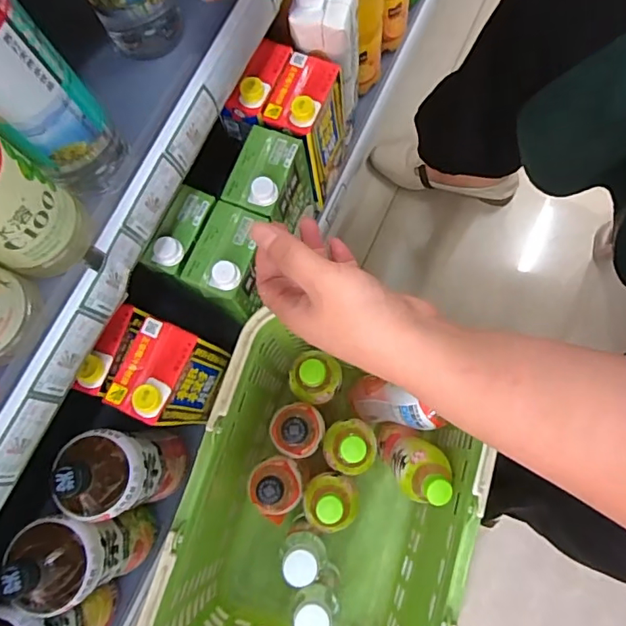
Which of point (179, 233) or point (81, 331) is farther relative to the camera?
point (179, 233)

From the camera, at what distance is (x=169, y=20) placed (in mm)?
409

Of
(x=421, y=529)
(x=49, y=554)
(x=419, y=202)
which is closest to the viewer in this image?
(x=49, y=554)

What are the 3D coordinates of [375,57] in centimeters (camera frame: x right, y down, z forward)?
(8.8, -35.5, 71.0)

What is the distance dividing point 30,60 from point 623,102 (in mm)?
416

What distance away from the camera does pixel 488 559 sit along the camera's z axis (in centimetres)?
74.8

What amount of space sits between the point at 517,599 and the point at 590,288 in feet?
1.574

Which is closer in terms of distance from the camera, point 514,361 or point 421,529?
point 514,361

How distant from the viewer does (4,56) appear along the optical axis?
258 mm

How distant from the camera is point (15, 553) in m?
0.481

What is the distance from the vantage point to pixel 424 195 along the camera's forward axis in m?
0.859

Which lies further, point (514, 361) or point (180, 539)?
point (180, 539)

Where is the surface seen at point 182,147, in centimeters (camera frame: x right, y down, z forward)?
(-10.1, -12.9, 40.9)

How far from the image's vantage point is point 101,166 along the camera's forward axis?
1.243 ft

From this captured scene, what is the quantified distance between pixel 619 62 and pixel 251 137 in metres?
0.350

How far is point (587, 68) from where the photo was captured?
403 millimetres

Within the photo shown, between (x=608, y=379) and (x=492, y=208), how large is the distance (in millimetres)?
634

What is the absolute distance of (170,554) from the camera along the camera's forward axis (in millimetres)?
529

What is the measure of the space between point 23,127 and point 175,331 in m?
0.249

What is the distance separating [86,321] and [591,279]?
2.468 feet

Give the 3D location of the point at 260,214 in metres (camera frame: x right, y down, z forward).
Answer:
(-0.053, -0.101, 0.534)

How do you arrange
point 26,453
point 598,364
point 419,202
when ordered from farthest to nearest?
point 419,202, point 26,453, point 598,364

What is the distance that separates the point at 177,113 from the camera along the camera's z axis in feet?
1.314
